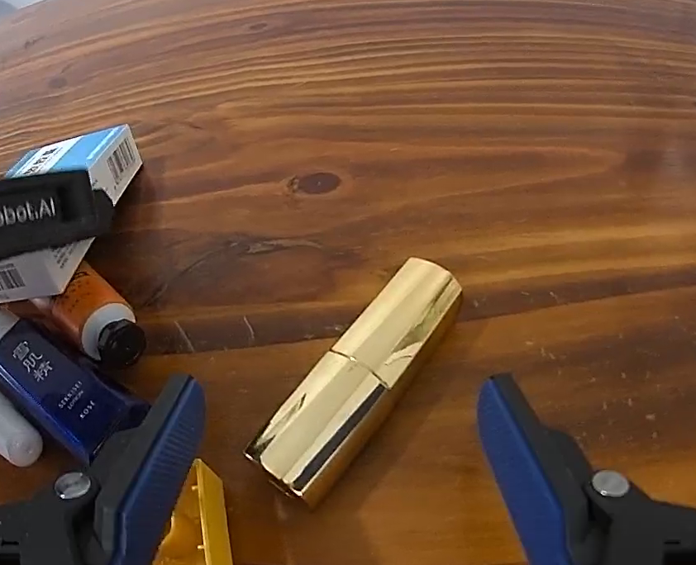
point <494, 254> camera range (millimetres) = 185
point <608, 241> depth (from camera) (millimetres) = 183
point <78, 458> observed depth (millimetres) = 132
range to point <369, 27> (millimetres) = 326
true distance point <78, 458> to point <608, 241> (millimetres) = 204
